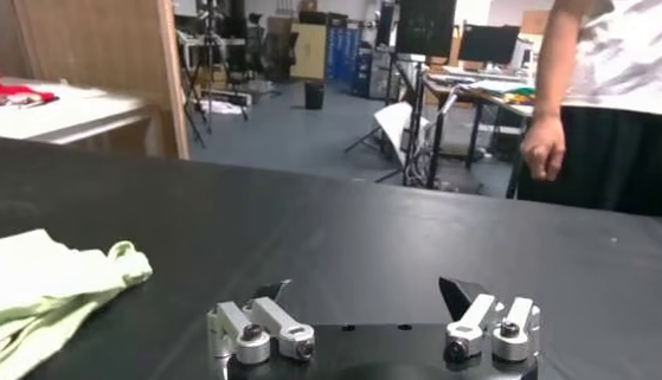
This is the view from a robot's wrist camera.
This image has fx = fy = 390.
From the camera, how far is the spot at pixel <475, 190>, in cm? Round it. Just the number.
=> 281
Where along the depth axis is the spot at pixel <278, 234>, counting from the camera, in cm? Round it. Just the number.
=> 46
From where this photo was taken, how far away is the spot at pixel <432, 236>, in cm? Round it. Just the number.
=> 47
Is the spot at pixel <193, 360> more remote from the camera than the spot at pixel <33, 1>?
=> no
